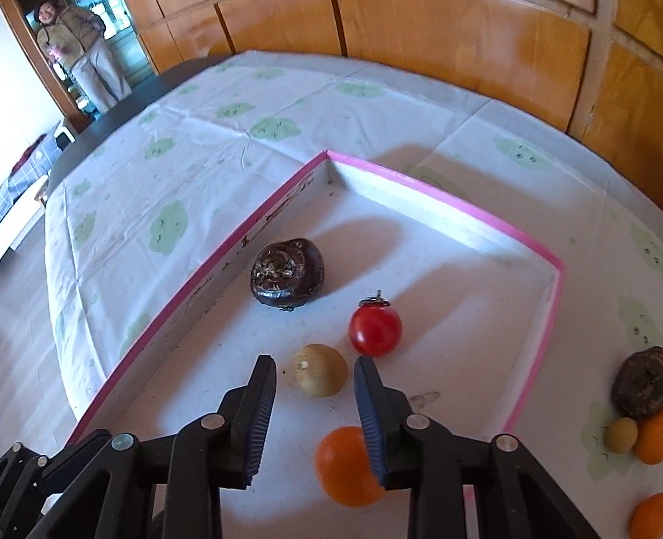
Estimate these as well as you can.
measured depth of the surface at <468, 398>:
6in.
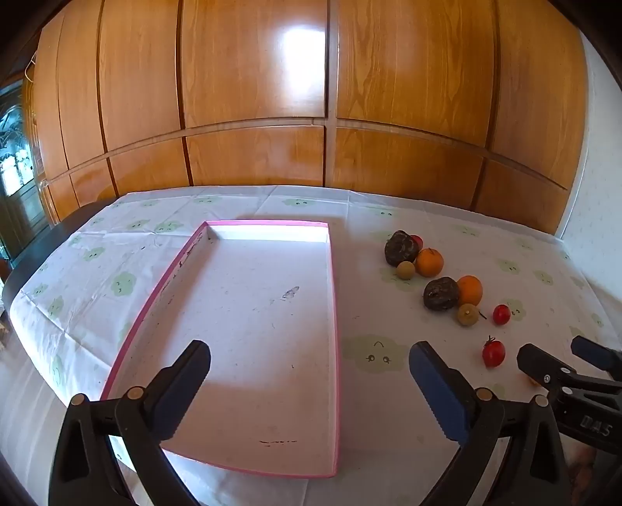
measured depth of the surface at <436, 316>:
10in.
